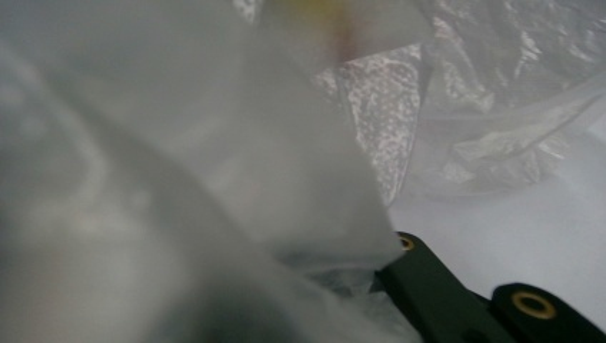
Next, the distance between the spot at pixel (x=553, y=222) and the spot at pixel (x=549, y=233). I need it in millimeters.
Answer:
9mm
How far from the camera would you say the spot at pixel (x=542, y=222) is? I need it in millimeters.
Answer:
181mm
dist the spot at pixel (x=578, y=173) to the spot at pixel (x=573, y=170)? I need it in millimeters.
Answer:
3mm
